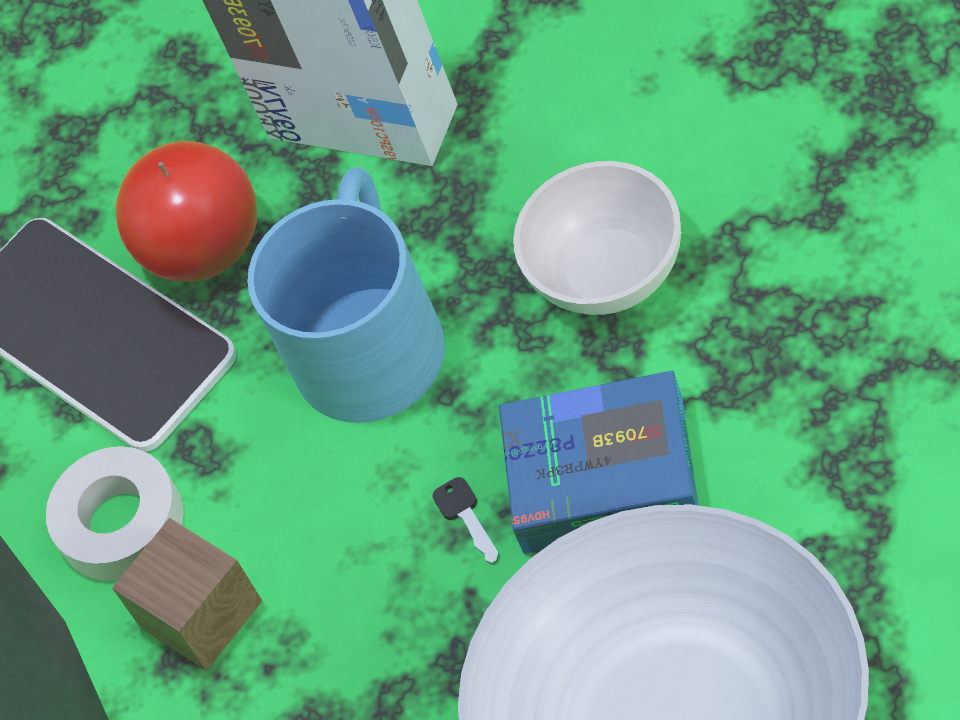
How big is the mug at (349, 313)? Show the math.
Actual span ≈ 11.1 cm
Opposite edges: (296, 210), (400, 411)
Apparent span = √((400 − 296)² + (411 − 210)²) = 226 px
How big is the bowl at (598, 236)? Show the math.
Actual span ≈ 8.4 cm
Opposite edges: (541, 294), (657, 178)
Apparent span = √((657 − 541)² + (294 − 178)²) = 164 px
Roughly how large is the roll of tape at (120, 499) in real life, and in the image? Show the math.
Actual span ≈ 6.3 cm
Opposite edges: (61, 551), (160, 465)
Apparent span = √((160 − 61)² + (551 − 465)²) = 131 px
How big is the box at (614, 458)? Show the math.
Actual span ≈ 8.7 cm
Opposite edges: (507, 480), (688, 444)
Apparent span = √((688 − 507)² + (480 − 444)²) = 185 px
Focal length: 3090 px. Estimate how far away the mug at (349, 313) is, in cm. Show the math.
Distance from the camera = focal length × actual span ÷ apparent span = 3090 × 11.1 ÷ 226 = 151.8 cm
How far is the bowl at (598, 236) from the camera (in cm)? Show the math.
Distance from the camera = focal length × actual span ÷ apparent span = 3090 × 8.4 ÷ 164 = 158.3 cm
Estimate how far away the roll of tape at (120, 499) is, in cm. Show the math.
Distance from the camera = focal length × actual span ÷ apparent span = 3090 × 6.3 ÷ 131 = 148.6 cm
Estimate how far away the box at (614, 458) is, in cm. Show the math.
Distance from the camera = focal length × actual span ÷ apparent span = 3090 × 8.7 ÷ 185 = 145.3 cm
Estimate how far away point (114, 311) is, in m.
1.577
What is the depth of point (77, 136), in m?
1.652
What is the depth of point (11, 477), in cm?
154.9
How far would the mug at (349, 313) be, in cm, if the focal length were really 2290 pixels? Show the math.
Distance from the camera = focal length × actual span ÷ apparent span = 2290 × 11.1 ÷ 226 = 112.5 cm
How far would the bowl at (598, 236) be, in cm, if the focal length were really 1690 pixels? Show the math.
Distance from the camera = focal length × actual span ÷ apparent span = 1690 × 8.4 ÷ 164 = 86.6 cm
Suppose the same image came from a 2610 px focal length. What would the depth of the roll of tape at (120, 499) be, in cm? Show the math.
Distance from the camera = focal length × actual span ÷ apparent span = 2610 × 6.3 ÷ 131 = 125.5 cm
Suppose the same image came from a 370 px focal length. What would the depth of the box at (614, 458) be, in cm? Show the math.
Distance from the camera = focal length × actual span ÷ apparent span = 370 × 8.7 ÷ 185 = 17.4 cm
